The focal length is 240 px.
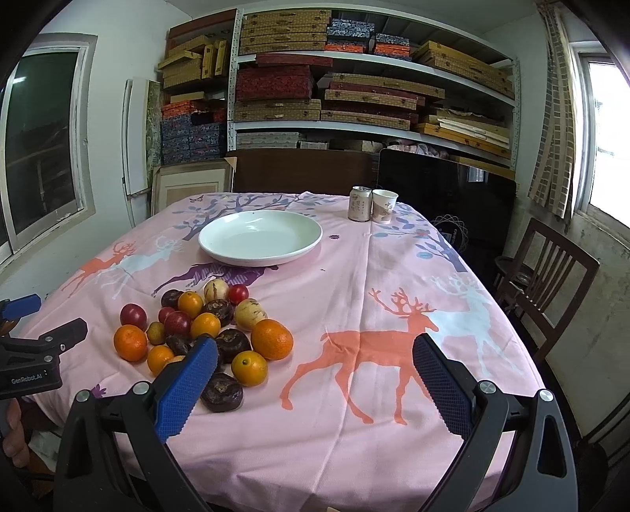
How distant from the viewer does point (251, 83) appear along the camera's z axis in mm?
1039

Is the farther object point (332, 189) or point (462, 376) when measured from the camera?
point (332, 189)

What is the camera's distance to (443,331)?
0.966 feet

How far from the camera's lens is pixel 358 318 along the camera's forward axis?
32.2 centimetres

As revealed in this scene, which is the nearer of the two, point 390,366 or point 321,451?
point 321,451

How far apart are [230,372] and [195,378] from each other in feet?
0.545

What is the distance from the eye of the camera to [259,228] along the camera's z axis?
55.9 centimetres

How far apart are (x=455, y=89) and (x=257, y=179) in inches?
62.25

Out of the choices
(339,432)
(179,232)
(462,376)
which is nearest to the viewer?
(462,376)

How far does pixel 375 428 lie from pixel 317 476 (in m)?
0.071

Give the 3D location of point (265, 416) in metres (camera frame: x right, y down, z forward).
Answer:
(-0.046, 0.134, 0.187)

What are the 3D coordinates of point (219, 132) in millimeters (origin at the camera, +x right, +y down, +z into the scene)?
(-648, -903, 1330)

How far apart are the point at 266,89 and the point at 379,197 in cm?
102.5

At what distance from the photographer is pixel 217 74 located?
1.120 metres

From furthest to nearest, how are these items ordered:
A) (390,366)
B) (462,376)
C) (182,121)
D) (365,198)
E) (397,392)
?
(182,121)
(365,198)
(390,366)
(397,392)
(462,376)

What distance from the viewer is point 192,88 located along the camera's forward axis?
4.076 ft

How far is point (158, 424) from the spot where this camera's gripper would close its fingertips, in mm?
93

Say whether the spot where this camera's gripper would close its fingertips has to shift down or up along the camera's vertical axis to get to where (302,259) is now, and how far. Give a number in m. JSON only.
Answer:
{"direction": "up", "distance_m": 0.053}

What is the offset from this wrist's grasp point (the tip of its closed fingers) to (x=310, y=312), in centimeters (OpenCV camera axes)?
(-0.9, 2.4, 20.0)

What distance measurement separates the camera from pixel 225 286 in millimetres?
333

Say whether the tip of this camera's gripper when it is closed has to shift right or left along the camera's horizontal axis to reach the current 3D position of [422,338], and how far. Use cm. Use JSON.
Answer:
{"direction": "right", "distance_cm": 4.7}

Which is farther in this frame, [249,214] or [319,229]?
[249,214]

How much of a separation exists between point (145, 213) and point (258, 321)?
169.5 centimetres

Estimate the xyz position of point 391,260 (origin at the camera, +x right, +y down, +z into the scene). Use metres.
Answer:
(0.145, -0.016, 0.456)

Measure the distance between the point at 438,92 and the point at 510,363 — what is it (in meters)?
1.597

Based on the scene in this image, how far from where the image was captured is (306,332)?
0.974ft

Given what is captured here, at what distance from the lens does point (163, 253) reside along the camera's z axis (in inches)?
17.65
